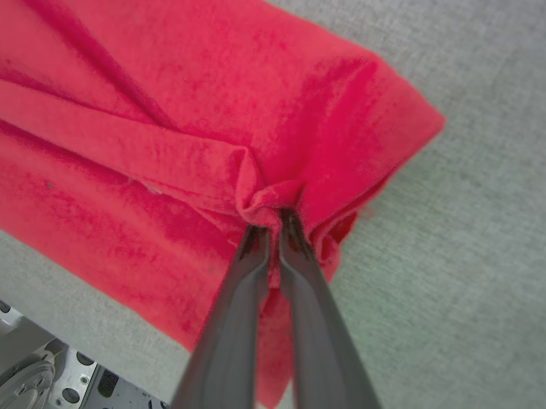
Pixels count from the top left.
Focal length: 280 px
Checking: how far is the spot at (515, 332) from my camera right now? In meters, please.
Answer: Around 0.10 meters.
Estimate the camera's range to the spot at (383, 192). In meters, please.
Answer: Around 0.10 meters.
what depth is the spot at (260, 74) at
In meters, please.
Answer: Around 0.09 meters.
how far away is the spot at (515, 332) from the spot at (520, 356)
In meters, please.
Answer: Around 0.01 meters.
the depth at the spot at (111, 145)? In meters, please.
Answer: Around 0.10 meters.
